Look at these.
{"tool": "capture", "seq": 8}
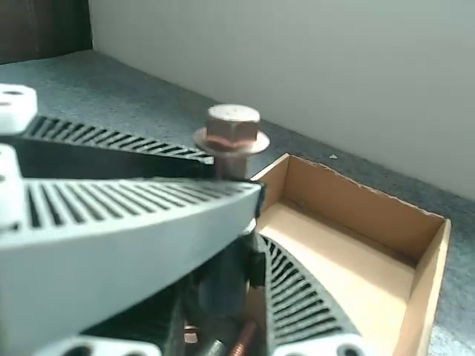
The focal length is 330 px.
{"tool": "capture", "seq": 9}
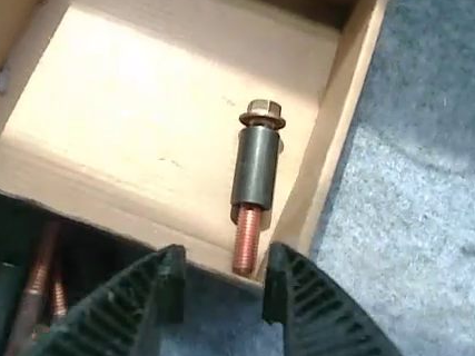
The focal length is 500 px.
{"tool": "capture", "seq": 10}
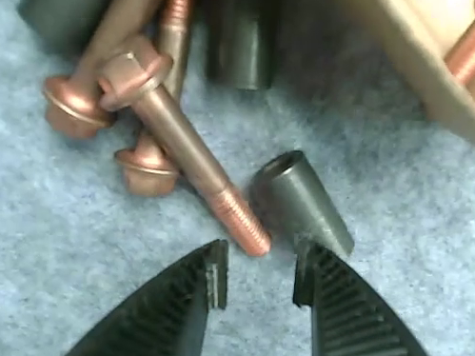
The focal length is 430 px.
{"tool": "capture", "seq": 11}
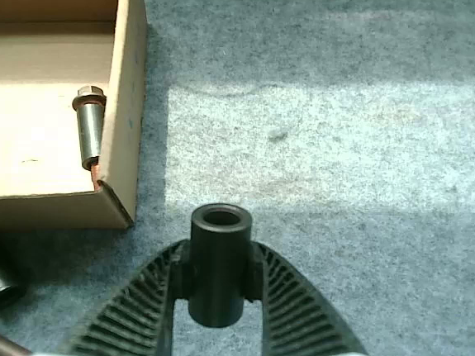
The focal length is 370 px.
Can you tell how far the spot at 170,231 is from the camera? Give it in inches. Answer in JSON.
{"estimate_in": 7.7}

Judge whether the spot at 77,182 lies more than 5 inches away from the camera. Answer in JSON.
{"estimate": true}

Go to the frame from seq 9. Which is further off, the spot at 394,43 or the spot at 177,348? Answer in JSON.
{"estimate": "spot at 394,43"}

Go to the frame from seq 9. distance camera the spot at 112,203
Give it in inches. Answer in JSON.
{"estimate_in": 8.5}

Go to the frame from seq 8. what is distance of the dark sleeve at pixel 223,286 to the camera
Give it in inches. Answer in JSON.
{"estimate_in": 4.5}

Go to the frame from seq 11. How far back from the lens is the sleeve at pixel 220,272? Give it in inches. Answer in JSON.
{"estimate_in": 4.2}

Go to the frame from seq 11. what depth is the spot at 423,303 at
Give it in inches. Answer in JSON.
{"estimate_in": 7.2}

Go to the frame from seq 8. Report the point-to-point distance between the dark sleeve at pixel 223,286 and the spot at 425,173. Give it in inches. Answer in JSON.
{"estimate_in": 15.1}

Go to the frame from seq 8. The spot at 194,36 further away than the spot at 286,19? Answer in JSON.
{"estimate": true}

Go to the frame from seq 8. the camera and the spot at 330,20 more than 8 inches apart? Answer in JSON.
{"estimate": true}

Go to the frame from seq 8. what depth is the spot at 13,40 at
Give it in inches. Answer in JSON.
{"estimate_in": 23.0}

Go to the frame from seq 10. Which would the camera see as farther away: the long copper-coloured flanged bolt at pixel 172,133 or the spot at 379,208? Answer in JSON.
{"estimate": "spot at 379,208"}

